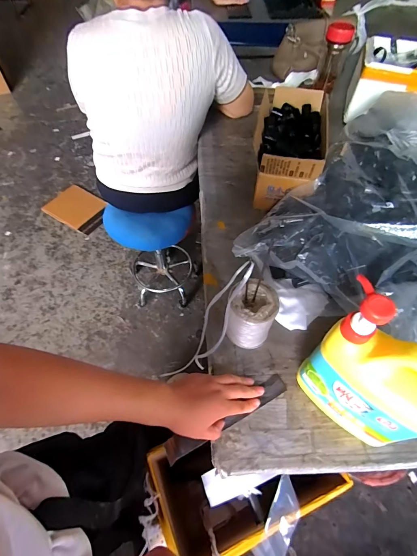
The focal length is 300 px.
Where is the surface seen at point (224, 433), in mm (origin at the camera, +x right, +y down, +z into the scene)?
(24, 235, 460)

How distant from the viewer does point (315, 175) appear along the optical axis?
1.989 feet

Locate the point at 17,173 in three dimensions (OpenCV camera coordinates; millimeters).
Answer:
(-1220, -665, 1939)

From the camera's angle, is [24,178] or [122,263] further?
[24,178]

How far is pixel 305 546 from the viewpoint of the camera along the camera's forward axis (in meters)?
1.025

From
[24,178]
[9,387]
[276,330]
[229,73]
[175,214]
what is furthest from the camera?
[24,178]

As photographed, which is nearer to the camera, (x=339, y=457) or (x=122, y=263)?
(x=339, y=457)

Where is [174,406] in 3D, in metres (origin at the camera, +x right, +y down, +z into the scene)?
(-0.044, 0.168, 0.396)

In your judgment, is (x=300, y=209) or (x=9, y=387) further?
(x=300, y=209)

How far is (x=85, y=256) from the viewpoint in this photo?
1631 mm

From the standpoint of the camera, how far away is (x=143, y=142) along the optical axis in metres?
0.811

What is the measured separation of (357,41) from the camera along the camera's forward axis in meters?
1.070

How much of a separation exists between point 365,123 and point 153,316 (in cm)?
111.1

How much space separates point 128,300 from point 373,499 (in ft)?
4.061

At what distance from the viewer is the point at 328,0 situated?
151.4cm

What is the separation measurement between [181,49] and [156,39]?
0.187ft

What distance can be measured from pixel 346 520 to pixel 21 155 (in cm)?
254.5

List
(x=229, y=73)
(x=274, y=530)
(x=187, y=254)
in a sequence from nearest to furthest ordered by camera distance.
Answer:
(x=274, y=530)
(x=229, y=73)
(x=187, y=254)

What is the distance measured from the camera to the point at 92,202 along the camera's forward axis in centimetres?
181.4

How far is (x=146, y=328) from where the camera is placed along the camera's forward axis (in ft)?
4.667

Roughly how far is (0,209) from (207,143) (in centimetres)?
150.6

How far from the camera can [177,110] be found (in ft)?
2.477

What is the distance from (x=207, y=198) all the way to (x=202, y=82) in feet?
0.920
